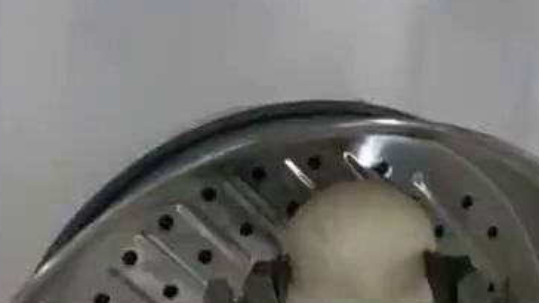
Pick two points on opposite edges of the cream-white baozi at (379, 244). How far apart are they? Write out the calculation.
Actual span ≈ 6.6 cm
Edges: (285, 246), (436, 244)
Span in pixels = √((436 - 285)² + (246 - 244)²) = 151 px
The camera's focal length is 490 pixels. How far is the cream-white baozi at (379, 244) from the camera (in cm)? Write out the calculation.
Distance = focal length × actual span / span in pixels = 490 × 6.6 / 151 = 21.4 cm
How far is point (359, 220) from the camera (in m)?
0.20
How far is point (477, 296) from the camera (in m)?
0.15
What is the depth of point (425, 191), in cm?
25.3
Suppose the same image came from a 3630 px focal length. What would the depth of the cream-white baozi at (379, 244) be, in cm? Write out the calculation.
Distance = focal length × actual span / span in pixels = 3630 × 6.6 / 151 = 158.7 cm
